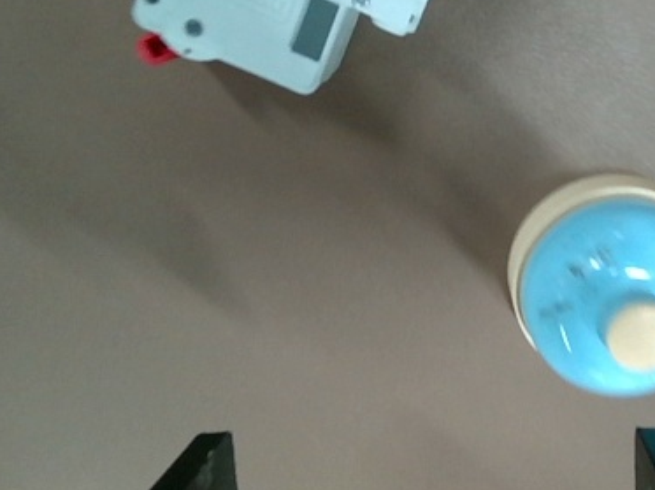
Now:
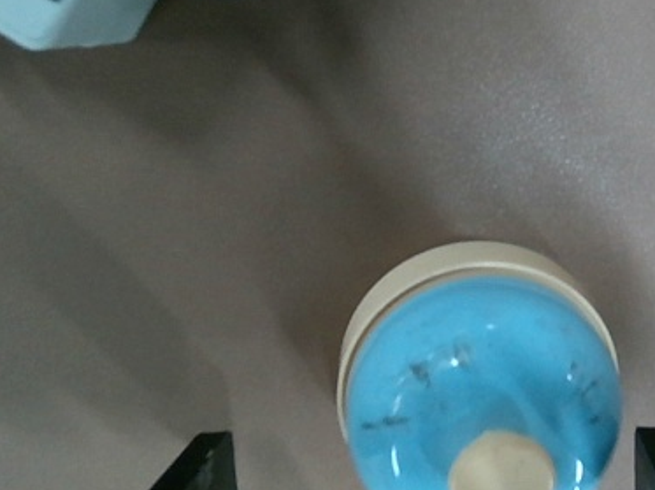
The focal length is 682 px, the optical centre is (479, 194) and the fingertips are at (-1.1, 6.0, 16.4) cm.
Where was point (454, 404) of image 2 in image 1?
[603, 289]
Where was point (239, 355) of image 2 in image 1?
[437, 281]
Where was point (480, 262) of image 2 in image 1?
[604, 190]
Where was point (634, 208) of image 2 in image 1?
out of view
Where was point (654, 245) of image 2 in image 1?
out of view
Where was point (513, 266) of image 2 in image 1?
[629, 190]
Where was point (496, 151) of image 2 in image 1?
[603, 107]
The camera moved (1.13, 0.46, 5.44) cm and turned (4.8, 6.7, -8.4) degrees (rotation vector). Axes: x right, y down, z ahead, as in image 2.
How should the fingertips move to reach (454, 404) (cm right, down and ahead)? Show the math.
In image 1: (603, 289)
Lens distortion: small
Corrected for the turn = (603, 289) rotated by (-4.8, -6.7, 8.4) degrees = (504, 358)
Shift in x = 504 - 454 = 50 px
Pixels from centre = 504 - 479 = 25 px
Depth = (focal length * move right - pixels from centre * move ahead) / shift = (682 * 1.13 - 25 * 5.44) / 50 = (770.66 - 136) / 50 = 634.66 / 50 = 12.7 cm
Right of the camera = (x - centre x) * depth / focal length = (454 - 479) * 12.7 / 682 = -0.5 cm
Down from the camera = (y - centre y) * depth / focal length = (404 - 194) * 12.7 / 682 = 3.9 cm
Offset = (right, down, depth) - fingertips = (-0.5, 3.9, 12.7) - (-1.1, 6.0, 16.4) = (0.6, -2.1, -3.7) cm
If I closed now, would that point be between the fingertips? no
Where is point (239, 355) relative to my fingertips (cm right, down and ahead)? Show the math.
In image 1: (437, 281)
Lens distortion: small
Corrected for the turn = (437, 281) rotated by (-4.8, -6.7, 8.4) degrees = (338, 328)
Shift in x = 338 - 239 = 99 px
Pixels from centre = 338 - 479 = -141 px
Depth = (focal length * move right - pixels from centre * move ahead) / shift = (682 * 1.13 - (-141) * 5.44) / 99 = (770.66 - (-767.04)) / 99 = 1537.7 / 99 = 15.5 cm
Right of the camera = (x - centre x) * depth / focal length = (239 - 479) * 15.5 / 682 = -5.5 cm
Down from the camera = (y - centre y) * depth / focal length = (355 - 194) * 15.5 / 682 = 3.7 cm
Offset = (right, down, depth) - fingertips = (-5.5, 3.7, 15.5) - (-1.1, 6.0, 16.4) = (-4.4, -2.3, -0.9) cm
If I closed now, would that point be between the fingertips? no
